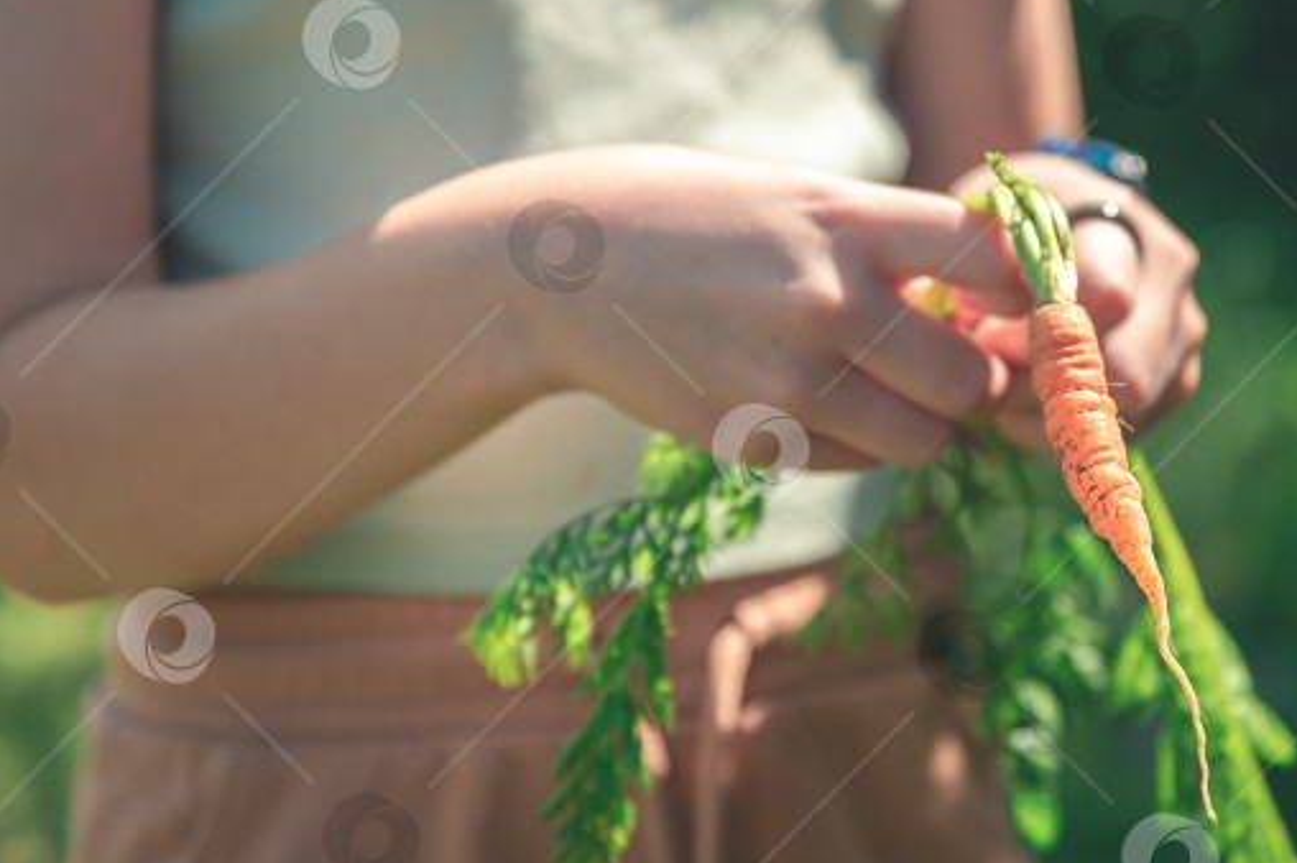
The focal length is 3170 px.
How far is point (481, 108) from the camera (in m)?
0.846
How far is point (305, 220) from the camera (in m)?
0.841
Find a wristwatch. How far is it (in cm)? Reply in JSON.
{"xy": [1101, 159], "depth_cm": 91.8}
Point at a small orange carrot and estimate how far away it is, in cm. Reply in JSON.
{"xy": [1086, 412], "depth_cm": 79.3}
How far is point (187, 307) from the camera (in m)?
0.801
